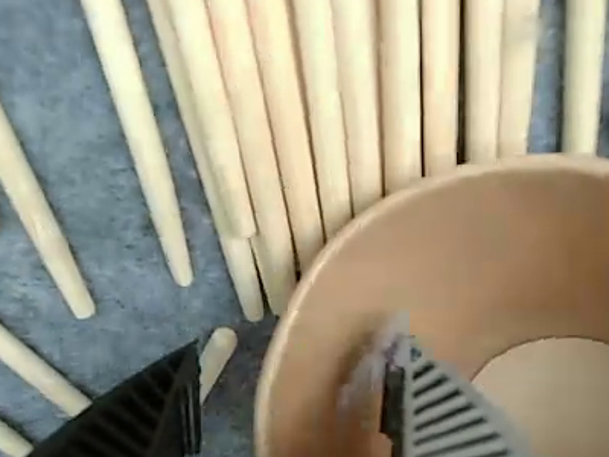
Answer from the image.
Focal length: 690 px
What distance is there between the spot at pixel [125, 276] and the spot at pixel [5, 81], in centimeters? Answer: 4.6 centimeters.
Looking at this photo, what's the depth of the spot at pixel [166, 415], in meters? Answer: 0.110 meters.
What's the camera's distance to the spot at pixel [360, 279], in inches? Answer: 5.0 inches.
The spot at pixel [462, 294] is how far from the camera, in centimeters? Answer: 14.1 centimeters.
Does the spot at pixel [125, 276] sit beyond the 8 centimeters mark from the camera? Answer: Yep.
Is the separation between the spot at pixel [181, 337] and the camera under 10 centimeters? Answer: Nope.
